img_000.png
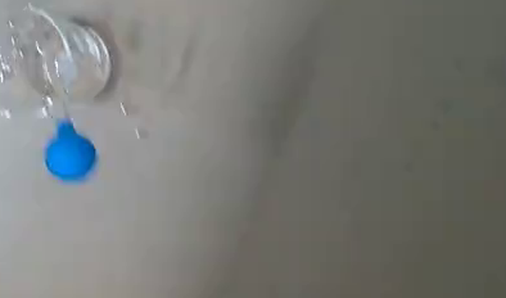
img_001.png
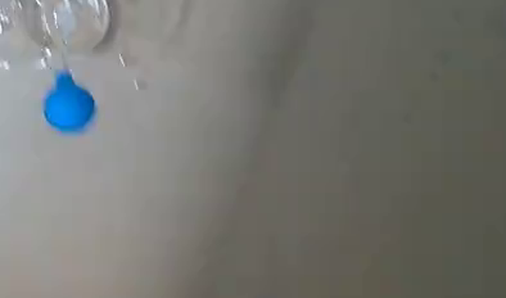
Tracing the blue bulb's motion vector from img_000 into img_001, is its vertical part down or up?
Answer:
up
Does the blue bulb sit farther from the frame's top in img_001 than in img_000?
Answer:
no
